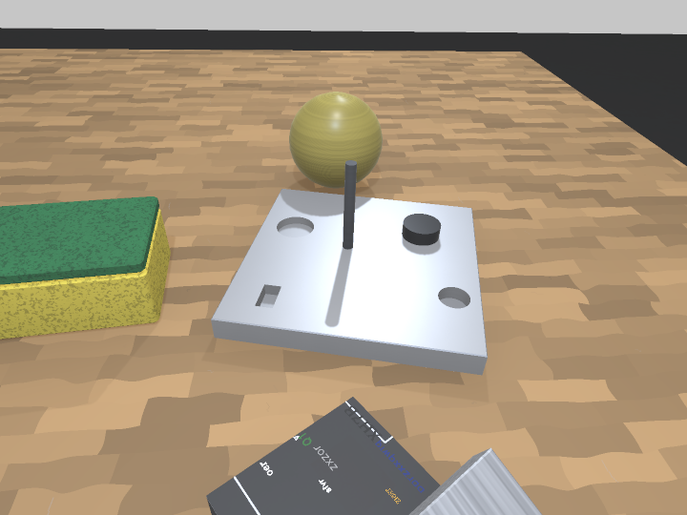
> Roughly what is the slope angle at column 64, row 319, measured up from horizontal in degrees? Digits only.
90
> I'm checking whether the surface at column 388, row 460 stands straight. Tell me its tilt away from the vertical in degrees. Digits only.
90
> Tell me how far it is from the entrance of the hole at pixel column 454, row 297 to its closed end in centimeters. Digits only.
0.7
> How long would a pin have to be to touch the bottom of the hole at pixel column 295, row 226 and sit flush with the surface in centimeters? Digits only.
0.5
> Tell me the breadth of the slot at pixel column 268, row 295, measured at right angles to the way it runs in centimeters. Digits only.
0.9
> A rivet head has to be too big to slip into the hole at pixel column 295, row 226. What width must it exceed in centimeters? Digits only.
2.2
